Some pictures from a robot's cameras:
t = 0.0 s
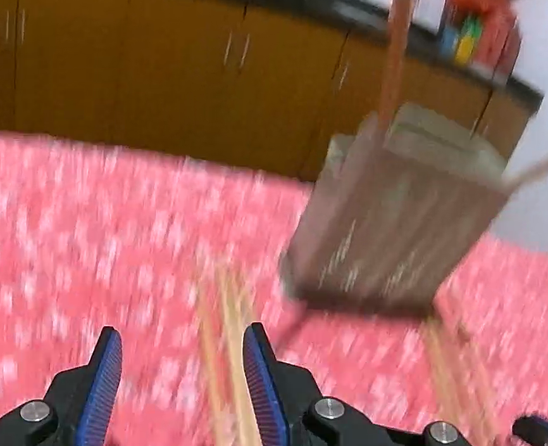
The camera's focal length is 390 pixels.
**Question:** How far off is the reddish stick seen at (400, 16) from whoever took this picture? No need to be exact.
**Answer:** The reddish stick seen at (400, 16) has a depth from the camera of 0.15 m.

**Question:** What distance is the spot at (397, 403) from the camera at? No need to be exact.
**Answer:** The z-distance from the camera to the spot at (397, 403) is 0.24 m.

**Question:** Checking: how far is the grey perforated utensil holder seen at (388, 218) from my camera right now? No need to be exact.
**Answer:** The camera sees the grey perforated utensil holder seen at (388, 218) at a depth of 0.24 m.

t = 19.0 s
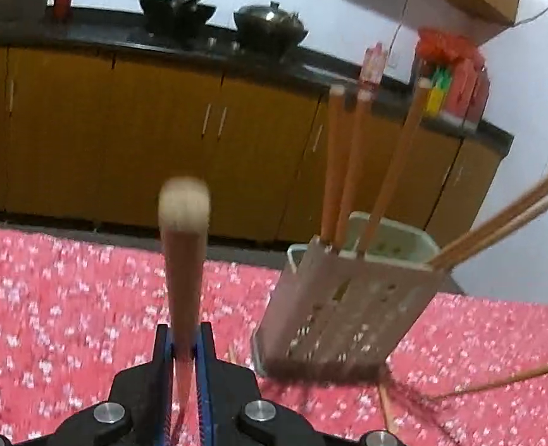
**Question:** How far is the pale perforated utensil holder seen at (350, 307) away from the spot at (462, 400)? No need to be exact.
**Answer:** The pale perforated utensil holder seen at (350, 307) and the spot at (462, 400) are 0.23 m apart.

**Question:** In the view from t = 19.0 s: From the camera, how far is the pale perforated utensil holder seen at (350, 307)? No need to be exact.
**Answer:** The distance from the camera to the pale perforated utensil holder seen at (350, 307) is 0.30 m.

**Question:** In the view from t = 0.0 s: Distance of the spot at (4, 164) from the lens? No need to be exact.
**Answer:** The range from the camera to the spot at (4, 164) is 0.29 m.

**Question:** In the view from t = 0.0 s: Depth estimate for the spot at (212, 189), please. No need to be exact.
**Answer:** From the lens, the spot at (212, 189) is about 0.36 m away.

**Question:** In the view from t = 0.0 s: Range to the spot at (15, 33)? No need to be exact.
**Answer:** The depth at the spot at (15, 33) is 0.98 m.

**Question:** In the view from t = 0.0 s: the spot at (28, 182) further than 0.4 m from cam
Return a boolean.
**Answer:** false

